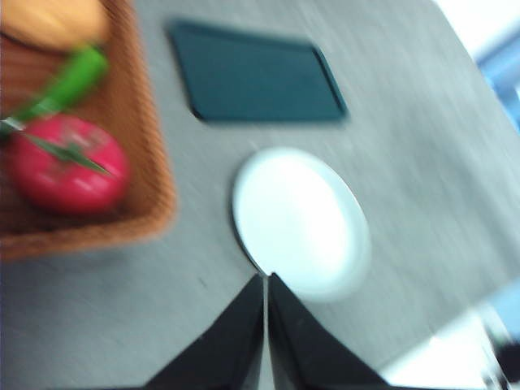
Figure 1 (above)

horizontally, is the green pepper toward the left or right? left
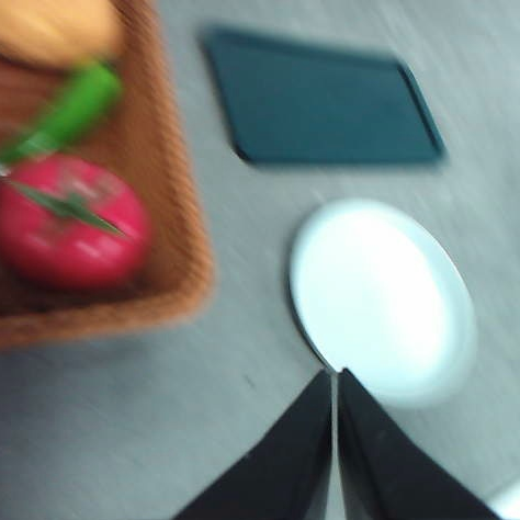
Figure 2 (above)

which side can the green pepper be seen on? left
